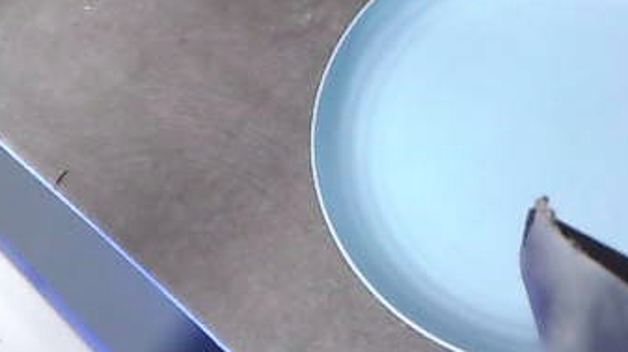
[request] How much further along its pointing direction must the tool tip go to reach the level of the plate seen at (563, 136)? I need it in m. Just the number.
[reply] 0.213
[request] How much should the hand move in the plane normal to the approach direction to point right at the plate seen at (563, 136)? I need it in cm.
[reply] 14.3 to the right / 8.7 down
